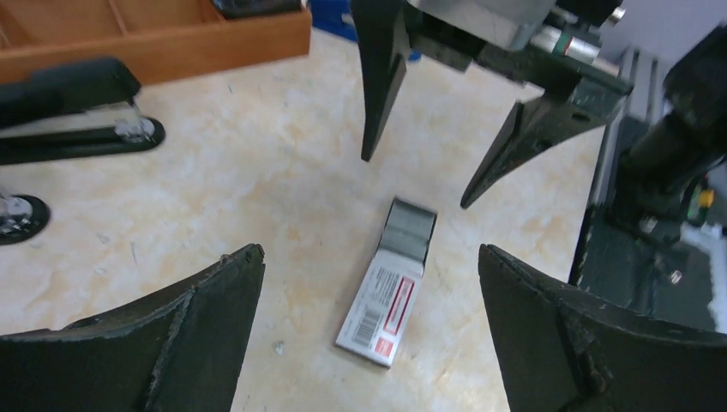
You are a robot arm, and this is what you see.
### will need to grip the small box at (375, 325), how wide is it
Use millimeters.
about 38 mm

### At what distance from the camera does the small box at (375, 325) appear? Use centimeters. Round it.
about 24 cm

